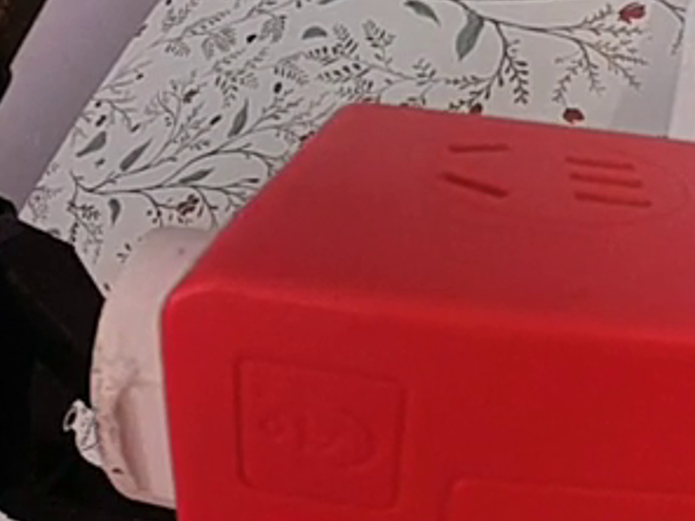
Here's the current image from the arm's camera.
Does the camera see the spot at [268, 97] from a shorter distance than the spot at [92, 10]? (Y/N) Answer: Y
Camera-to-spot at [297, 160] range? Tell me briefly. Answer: About 3.3 inches.
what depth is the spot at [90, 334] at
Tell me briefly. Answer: It's roughly 5.8 inches from the lens.
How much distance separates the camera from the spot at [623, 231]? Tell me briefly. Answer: That's 2.7 inches.
